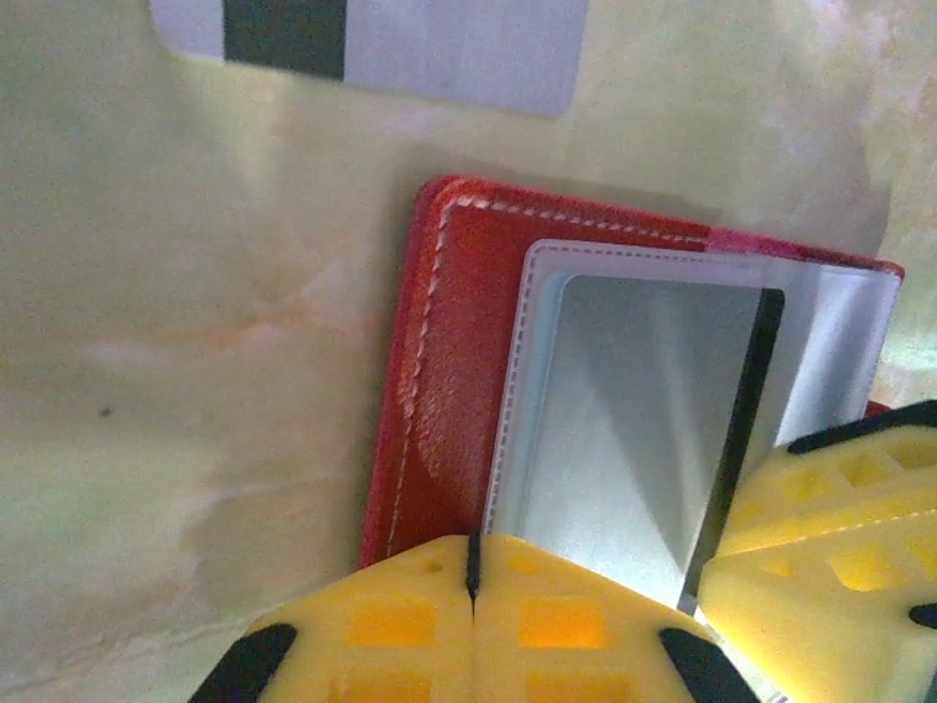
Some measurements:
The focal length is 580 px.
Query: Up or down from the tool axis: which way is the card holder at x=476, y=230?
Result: up
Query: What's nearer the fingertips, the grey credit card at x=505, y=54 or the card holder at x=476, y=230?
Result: the card holder
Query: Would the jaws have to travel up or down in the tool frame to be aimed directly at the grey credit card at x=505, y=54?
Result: up
